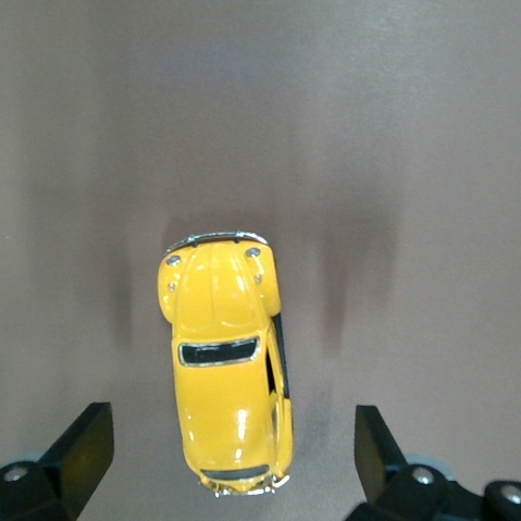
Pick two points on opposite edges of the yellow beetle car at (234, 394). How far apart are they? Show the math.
Actual span ≈ 10.7 cm
Edge pixels: (209, 234), (250, 494)
Apparent span = √((250 - 209)² + (494 - 234)²) = 263 px
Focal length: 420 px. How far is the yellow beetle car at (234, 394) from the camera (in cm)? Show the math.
Depth = focal length × actual span / apparent span = 420 × 10.7 / 263 = 17.1 cm
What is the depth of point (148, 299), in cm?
18.4
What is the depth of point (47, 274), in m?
0.183
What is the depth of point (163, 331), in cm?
18.6
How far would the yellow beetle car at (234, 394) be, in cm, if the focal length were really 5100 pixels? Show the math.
Depth = focal length × actual span / apparent span = 5100 × 10.7 / 263 = 207.5 cm
